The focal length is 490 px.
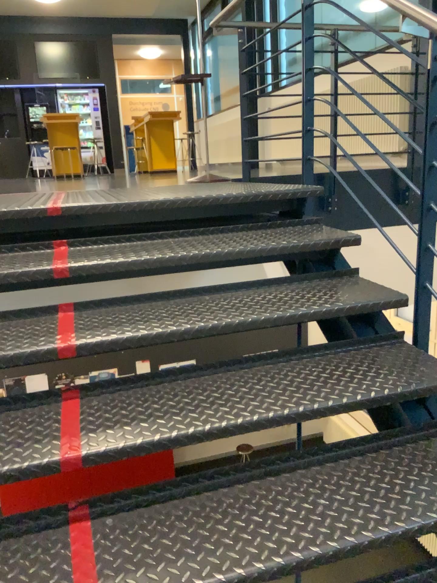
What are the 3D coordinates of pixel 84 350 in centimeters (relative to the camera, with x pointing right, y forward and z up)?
(-38, 140, -19)

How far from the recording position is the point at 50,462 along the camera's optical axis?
3.75ft

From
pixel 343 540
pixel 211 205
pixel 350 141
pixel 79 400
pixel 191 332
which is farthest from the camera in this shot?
pixel 350 141

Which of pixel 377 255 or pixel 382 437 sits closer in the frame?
pixel 382 437

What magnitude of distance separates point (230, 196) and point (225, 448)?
1.16m

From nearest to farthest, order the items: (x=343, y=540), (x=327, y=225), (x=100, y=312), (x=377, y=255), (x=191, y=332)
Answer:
(x=343, y=540)
(x=191, y=332)
(x=100, y=312)
(x=327, y=225)
(x=377, y=255)

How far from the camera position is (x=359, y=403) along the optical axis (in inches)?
53.8

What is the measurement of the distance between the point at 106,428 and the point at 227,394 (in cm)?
35

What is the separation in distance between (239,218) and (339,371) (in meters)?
0.91

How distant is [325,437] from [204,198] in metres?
1.10

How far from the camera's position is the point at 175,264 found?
1.78m

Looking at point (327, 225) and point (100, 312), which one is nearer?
point (100, 312)

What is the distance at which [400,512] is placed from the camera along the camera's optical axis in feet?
3.75

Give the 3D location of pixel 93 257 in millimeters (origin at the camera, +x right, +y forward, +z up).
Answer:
(-432, 1693, 96)

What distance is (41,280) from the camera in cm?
172

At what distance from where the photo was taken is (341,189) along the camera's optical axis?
11.1 feet

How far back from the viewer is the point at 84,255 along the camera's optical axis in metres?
1.72

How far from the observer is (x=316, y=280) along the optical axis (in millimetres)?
1895

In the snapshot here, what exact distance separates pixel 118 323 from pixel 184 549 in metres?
0.68

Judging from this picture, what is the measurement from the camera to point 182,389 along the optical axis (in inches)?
56.1

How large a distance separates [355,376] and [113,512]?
0.78 metres

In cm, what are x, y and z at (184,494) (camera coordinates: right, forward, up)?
(-8, 124, -53)

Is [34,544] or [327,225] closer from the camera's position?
[34,544]
